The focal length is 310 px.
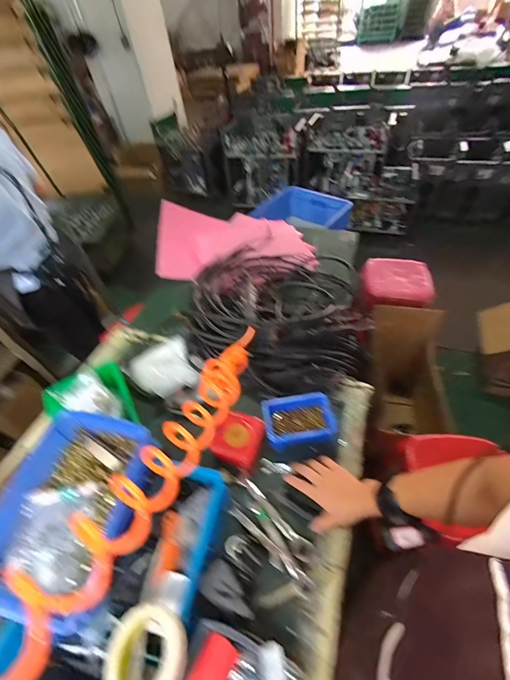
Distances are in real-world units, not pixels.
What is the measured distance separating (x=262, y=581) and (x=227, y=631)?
100mm

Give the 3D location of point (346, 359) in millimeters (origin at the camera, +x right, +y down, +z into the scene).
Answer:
(246, 51, 827)

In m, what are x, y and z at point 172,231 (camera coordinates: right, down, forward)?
(-0.298, -0.390, 1.107)

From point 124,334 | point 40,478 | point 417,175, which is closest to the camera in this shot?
point 40,478

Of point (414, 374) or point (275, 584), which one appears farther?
point (414, 374)

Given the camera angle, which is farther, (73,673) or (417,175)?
(417,175)

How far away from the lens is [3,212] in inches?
38.92

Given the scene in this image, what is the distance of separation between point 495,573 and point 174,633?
480 mm

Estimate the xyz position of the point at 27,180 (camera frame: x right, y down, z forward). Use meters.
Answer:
(-0.823, -0.577, 1.110)

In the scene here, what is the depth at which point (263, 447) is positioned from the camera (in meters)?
0.704

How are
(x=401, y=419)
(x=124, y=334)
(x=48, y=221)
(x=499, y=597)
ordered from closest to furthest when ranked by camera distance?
1. (x=499, y=597)
2. (x=124, y=334)
3. (x=48, y=221)
4. (x=401, y=419)

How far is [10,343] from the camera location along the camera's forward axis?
1.473 metres

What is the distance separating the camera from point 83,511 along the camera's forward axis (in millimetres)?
528

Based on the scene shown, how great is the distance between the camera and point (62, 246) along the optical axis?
123.2 cm

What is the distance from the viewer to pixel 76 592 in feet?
1.609

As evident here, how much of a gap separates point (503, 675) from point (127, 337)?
0.991 metres

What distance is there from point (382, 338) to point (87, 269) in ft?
5.509

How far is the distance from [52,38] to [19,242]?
67.28 inches

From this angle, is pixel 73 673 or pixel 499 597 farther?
pixel 73 673

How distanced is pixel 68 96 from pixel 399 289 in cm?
240.2

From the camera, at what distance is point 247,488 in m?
0.652

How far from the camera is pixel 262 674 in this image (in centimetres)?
45.4

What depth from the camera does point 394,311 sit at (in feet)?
4.308
